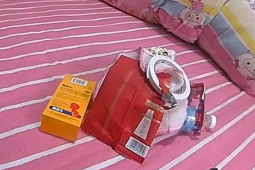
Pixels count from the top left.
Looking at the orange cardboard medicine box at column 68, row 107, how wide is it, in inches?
2.9 in

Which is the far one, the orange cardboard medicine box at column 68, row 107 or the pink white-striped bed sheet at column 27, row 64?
The pink white-striped bed sheet

